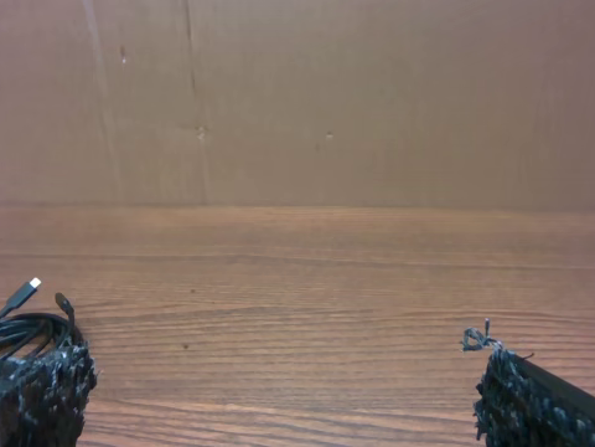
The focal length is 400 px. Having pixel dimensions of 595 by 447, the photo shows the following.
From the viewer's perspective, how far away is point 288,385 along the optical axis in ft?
1.05

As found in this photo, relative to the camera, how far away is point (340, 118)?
22.80 inches

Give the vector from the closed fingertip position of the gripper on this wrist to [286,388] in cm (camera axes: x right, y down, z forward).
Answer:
(-0.6, 9.6, 22.3)

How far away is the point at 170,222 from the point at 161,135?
133 mm

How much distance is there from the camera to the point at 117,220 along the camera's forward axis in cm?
59.7

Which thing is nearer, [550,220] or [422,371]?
[422,371]

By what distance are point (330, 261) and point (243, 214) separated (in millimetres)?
187

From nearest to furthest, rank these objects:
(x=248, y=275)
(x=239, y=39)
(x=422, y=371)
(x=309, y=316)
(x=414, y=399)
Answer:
(x=414, y=399)
(x=422, y=371)
(x=309, y=316)
(x=248, y=275)
(x=239, y=39)

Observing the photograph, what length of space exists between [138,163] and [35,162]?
0.17 metres

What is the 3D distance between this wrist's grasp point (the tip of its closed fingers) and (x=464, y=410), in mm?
260

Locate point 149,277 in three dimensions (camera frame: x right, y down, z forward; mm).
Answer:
(-171, 62, 460)

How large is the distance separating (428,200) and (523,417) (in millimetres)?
573

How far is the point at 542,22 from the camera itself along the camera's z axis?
51.2cm

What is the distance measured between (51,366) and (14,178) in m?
0.71

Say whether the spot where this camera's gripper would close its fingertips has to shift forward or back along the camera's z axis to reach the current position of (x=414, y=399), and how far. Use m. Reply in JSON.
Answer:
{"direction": "forward", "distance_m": 0.213}

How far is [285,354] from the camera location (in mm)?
350

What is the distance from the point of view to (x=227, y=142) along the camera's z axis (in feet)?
1.97

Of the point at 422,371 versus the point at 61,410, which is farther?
the point at 422,371

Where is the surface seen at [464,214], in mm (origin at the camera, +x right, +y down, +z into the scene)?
(252, -14, 610)

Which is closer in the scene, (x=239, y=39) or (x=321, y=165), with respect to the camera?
(x=239, y=39)

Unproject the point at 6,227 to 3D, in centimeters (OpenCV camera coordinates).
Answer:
(-42.8, 0.6, 57.9)

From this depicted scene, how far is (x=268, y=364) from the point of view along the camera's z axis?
340 millimetres

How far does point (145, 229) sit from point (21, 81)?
28.6cm

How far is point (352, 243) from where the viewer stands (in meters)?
0.53

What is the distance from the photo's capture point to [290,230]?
1.845ft

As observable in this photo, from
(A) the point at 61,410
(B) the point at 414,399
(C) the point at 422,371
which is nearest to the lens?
(A) the point at 61,410

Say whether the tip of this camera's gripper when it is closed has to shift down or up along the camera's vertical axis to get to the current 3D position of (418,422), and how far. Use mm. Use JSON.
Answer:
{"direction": "down", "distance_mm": 108}
